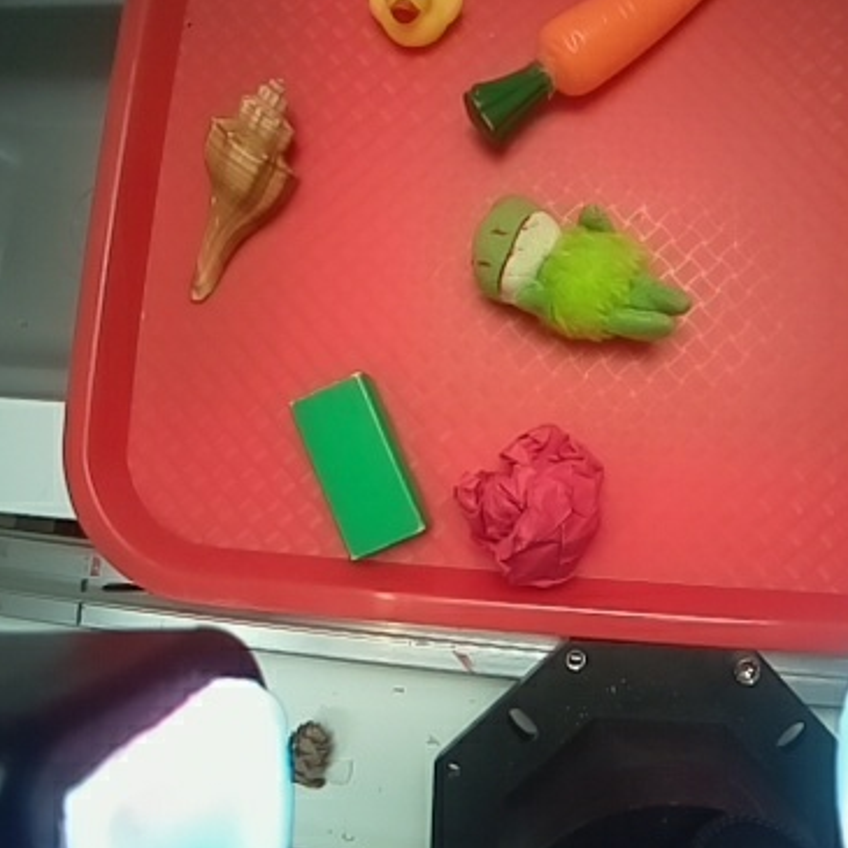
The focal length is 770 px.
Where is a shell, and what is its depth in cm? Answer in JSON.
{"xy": [242, 187], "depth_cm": 27.7}
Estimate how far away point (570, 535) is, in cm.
25.7
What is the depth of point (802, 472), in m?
0.281
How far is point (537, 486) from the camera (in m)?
0.256
